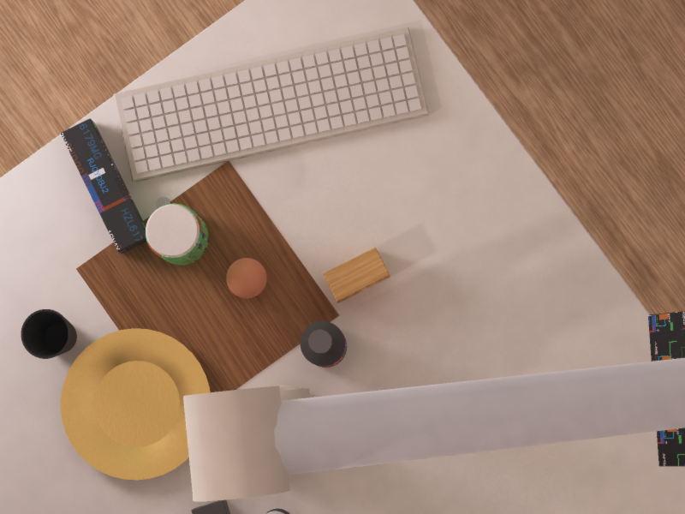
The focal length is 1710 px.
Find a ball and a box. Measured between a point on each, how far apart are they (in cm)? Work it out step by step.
Ball: at (246, 277), depth: about 238.3 cm
Box: at (105, 185), depth: about 241.4 cm
Difference across the image: about 23.8 cm
Depth difference = 241.4 - 238.3 = 3.1 cm
Distance = sqrt(difference across the image^2 + depth difference^2) = sqrt(23.8^2 + 3.1^2) = 24.0 cm
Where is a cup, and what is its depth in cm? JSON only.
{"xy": [47, 334], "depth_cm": 243.7}
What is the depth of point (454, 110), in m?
2.45
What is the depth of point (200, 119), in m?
2.45
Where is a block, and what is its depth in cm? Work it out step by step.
Position in the image: (356, 275)
Edge pixels: (330, 288), (382, 262)
Size in pixels = sqrt((382 - 330)^2 + (288 - 262)^2) = 58 px
True size: about 8.1 cm
Depth = focal length * true size / size in pixels = 1710 * 8.1 / 58 = 238.8 cm
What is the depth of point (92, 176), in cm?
241.6
